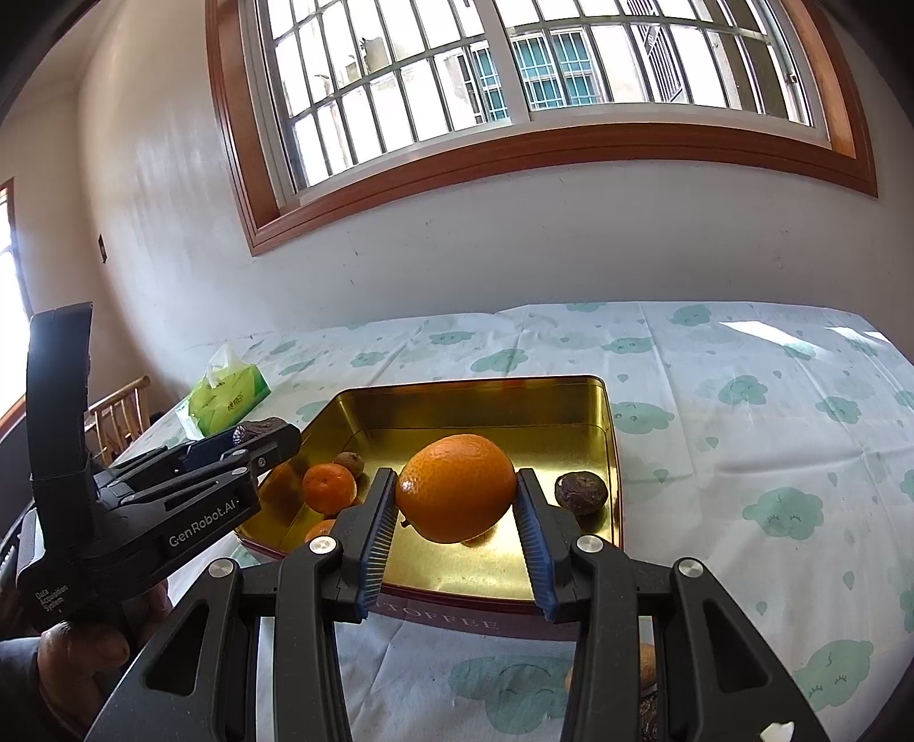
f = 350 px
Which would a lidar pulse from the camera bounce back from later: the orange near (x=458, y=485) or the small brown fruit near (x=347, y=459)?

The small brown fruit.

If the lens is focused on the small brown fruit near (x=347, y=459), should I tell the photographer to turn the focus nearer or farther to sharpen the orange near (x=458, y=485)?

Nearer.

